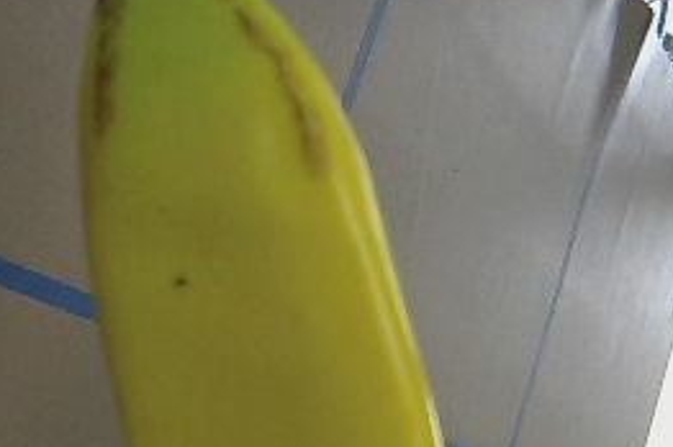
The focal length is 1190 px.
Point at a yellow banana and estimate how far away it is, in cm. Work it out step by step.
Pixel: (265, 371)
Edges: (113, 383), (406, 327)
Size in pixels = √((406 - 113)² + (383 - 327)²) = 298 px
Actual size ≈ 3.5 cm
Depth = focal length · actual size / size in pixels = 1190 · 3.5 / 298 = 14.0 cm
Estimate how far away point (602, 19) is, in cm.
92.8
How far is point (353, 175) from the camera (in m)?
0.14
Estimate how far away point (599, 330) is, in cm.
105.7
